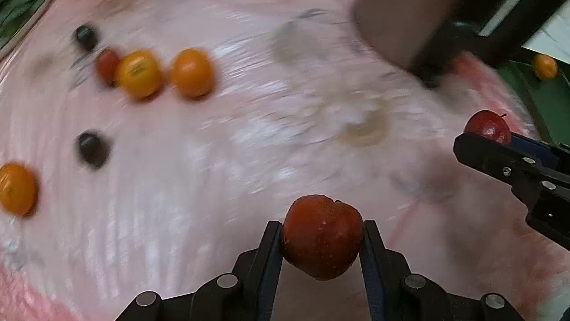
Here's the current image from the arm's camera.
<question>In the photo, is the orange @ 139,77 right or left of the red apple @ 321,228?</question>
<answer>left</answer>
<question>Is the width of the red apple larger than 20 millimetres?</question>
<answer>yep</answer>
<question>In the image, going from the red apple to the orange @ 139,77, is the direction up or down?</question>
<answer>up</answer>
<question>The red apple is the goal; which way does the orange @ 139,77 move relative to the camera: farther or closer?</question>
<answer>closer</answer>
